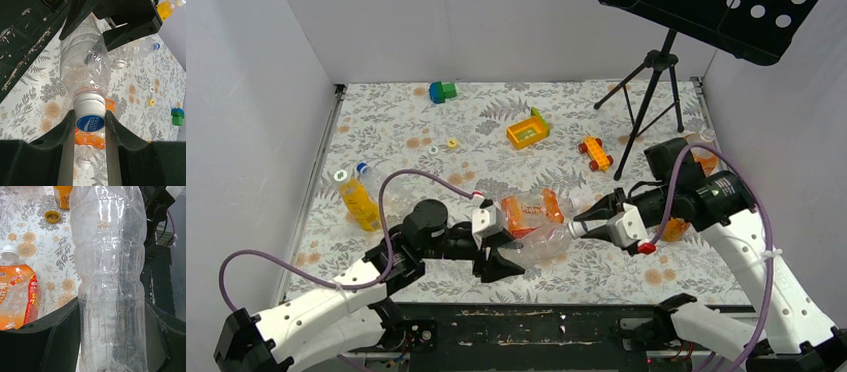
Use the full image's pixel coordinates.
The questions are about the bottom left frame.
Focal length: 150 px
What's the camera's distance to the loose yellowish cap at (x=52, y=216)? 43.2 centimetres
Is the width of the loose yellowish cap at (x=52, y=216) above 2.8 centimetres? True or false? true
